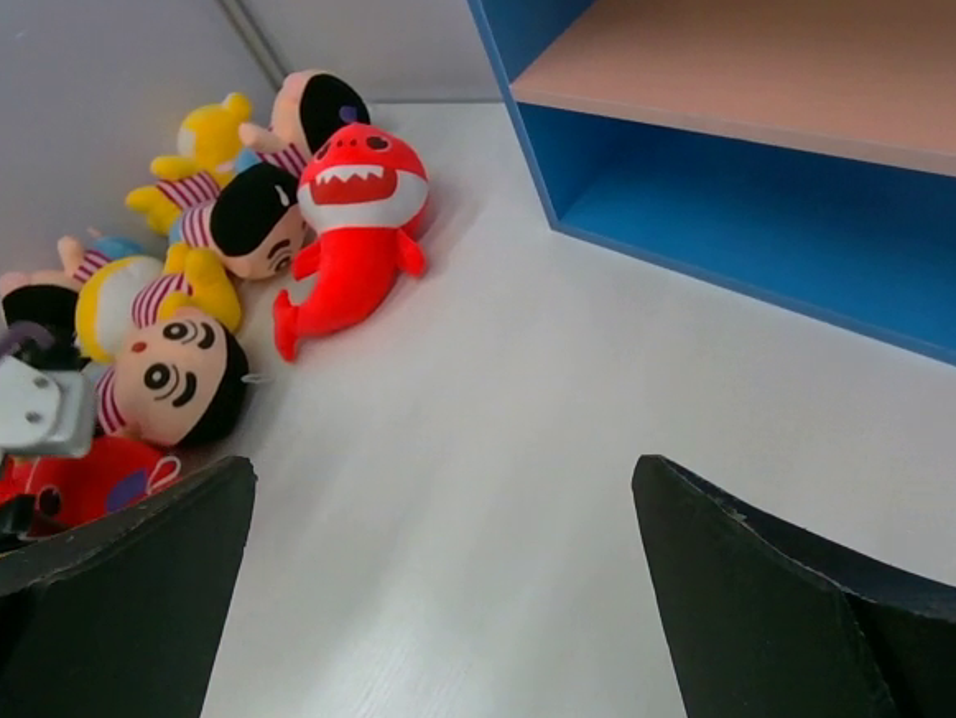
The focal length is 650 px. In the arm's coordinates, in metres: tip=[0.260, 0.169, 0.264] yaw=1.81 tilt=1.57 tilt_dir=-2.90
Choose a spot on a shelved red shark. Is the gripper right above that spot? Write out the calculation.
Shelved red shark: pixel (362, 190)
Going straight down, the gripper lands at: (626, 714)
Error right in the image ≈ -0.140 m
Error up in the image ≈ 0.401 m
Image right, in the arm's axes = (cos(yaw), sin(yaw)) = (cos(1.81), sin(1.81)) = (-0.237, 0.972)
Image up, in the arm's axes = (-sin(yaw), cos(yaw)) = (-0.972, -0.237)
Move = error right * image right + error up * image up = -0.140 * (-0.237, 0.972) + 0.401 * (-0.972, -0.237) = (-0.357, -0.231) m
Target = tip + move = (0.260, 0.169) + (-0.357, -0.231) = (-0.097, -0.062) m
Distance to move = sqrt((-0.357)^2 + (-0.231)^2) = 0.425 m
Lined up (within 0.02 m)? 0.425 >= 0.02, so no
